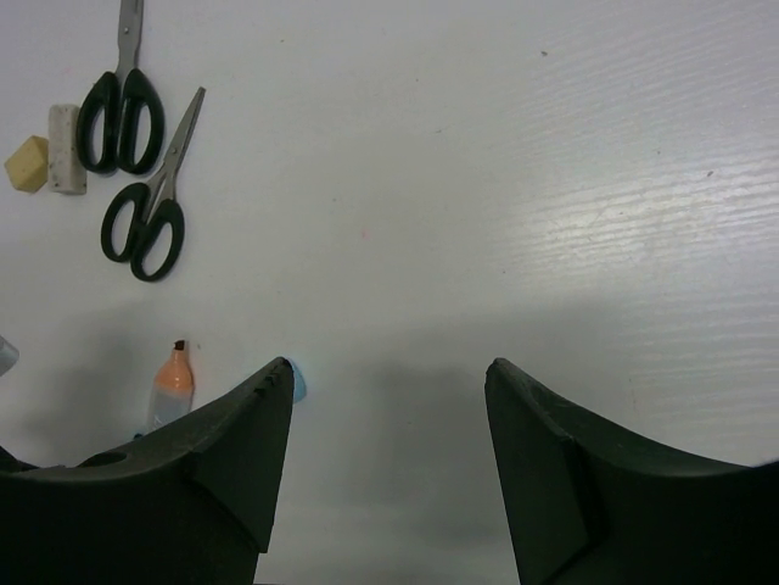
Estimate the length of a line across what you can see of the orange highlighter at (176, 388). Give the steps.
Physical size ≈ 2.3 cm
Opposite edges: (154, 384), (193, 391)
Apparent size = sqrt((193 - 154)^2 + (391 - 384)^2) = 40 px
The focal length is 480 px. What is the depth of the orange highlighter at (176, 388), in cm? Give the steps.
Depth = focal length * physical size / apparent size = 480 * 2.3 / 40 = 27.6 cm
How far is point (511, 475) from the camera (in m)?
0.12
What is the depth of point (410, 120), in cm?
22.9
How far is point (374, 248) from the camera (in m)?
0.24
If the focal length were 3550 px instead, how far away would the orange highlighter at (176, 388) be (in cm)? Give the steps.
Depth = focal length * physical size / apparent size = 3550 * 2.3 / 40 = 204.1 cm
